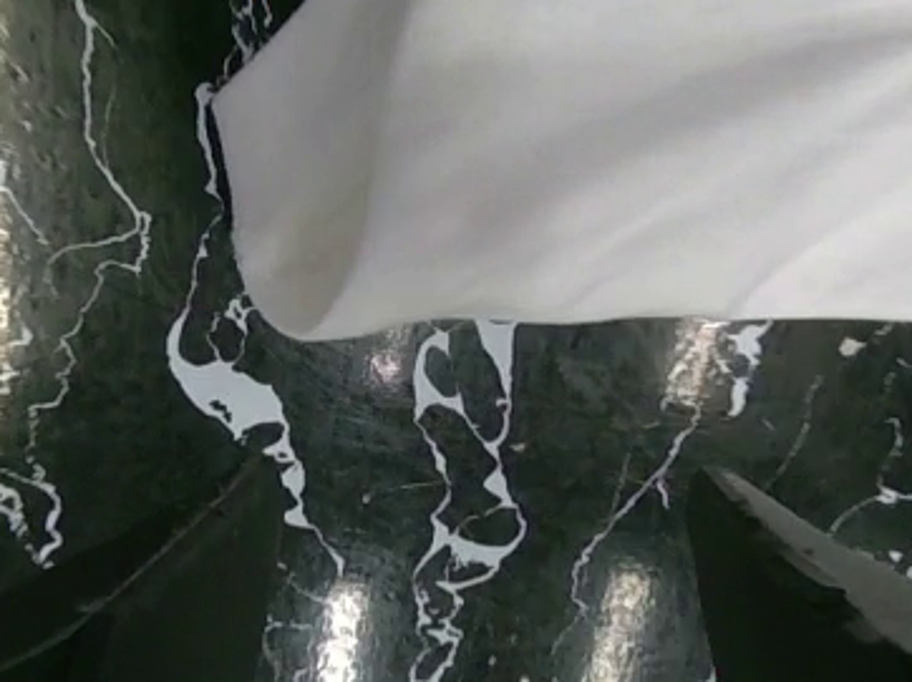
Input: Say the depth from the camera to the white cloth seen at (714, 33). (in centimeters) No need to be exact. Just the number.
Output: 21
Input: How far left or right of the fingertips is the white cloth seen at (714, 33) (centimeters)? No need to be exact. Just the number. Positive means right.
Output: 5
